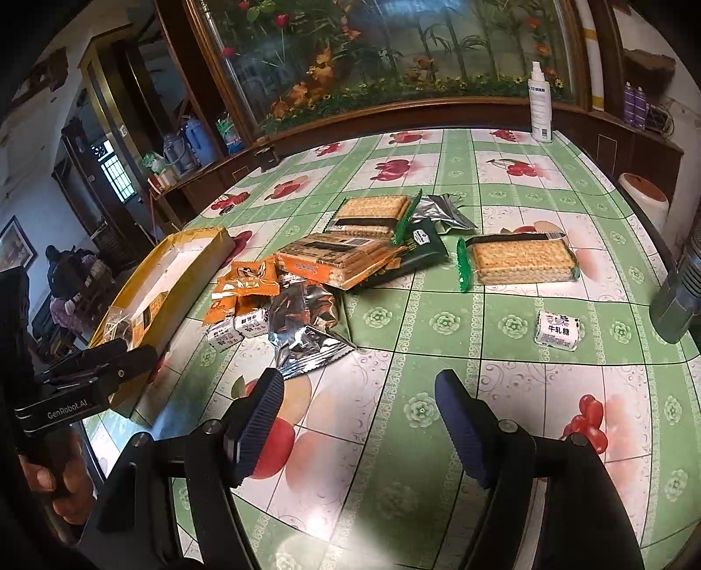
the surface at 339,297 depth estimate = 224 millimeters
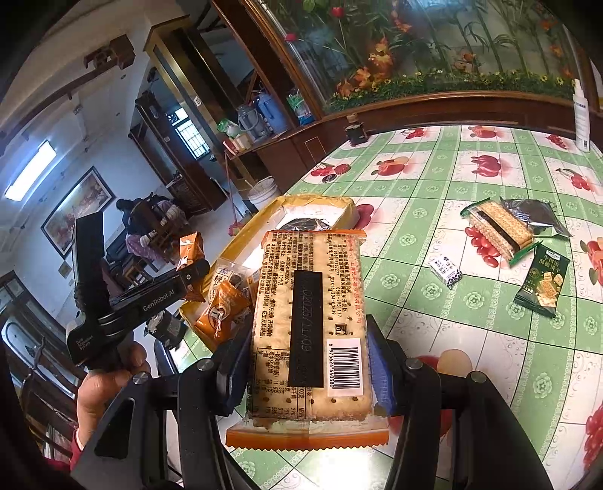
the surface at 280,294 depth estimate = 113 millimeters
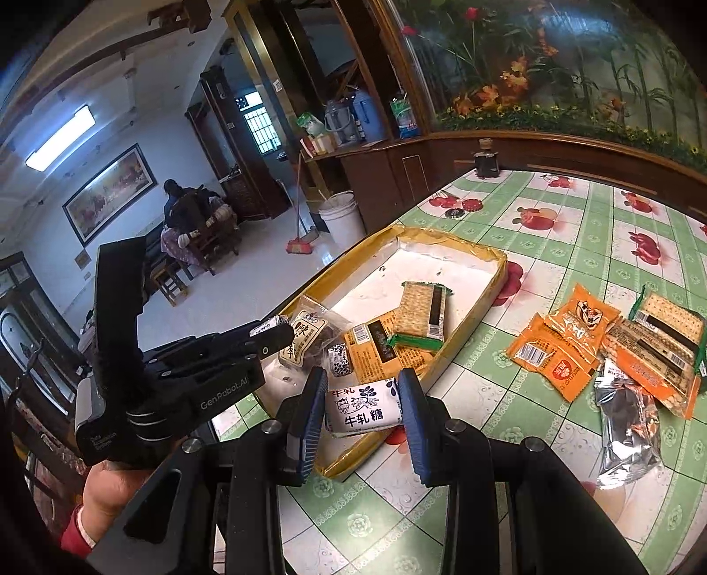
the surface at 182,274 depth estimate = 3172 millimeters
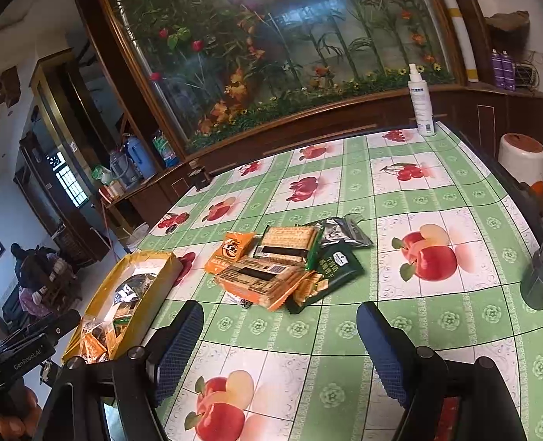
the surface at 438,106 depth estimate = 916 millimeters
